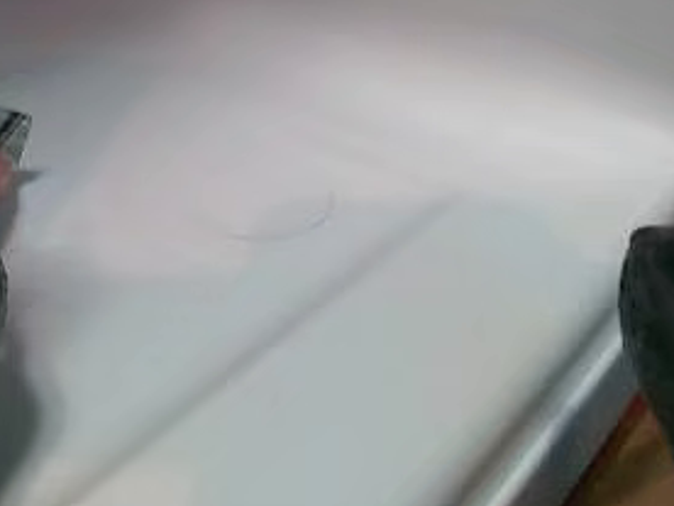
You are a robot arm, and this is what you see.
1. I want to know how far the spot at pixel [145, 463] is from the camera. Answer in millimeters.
roughly 116 millimeters
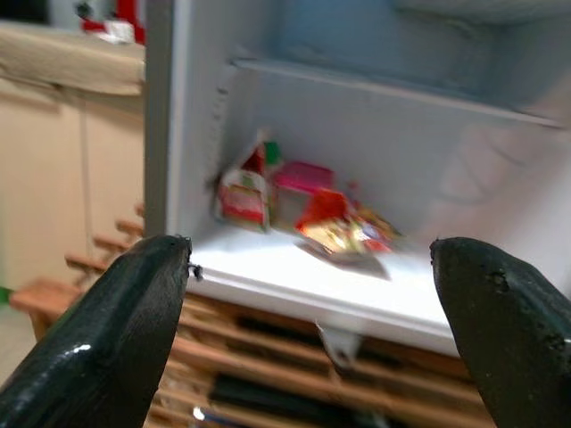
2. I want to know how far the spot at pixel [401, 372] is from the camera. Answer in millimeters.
roughly 338 millimeters
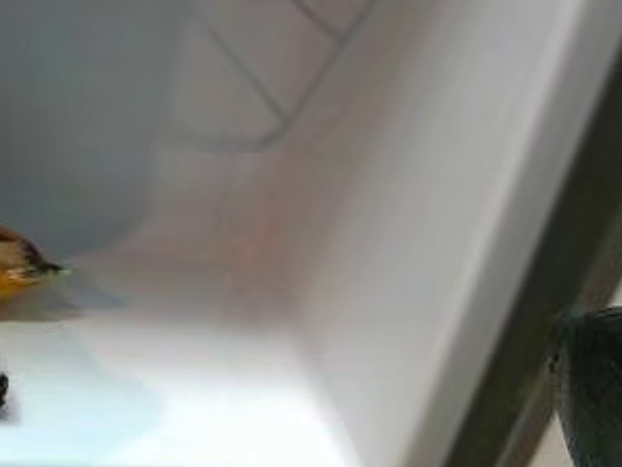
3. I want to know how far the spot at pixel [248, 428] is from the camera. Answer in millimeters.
roughly 327 millimeters
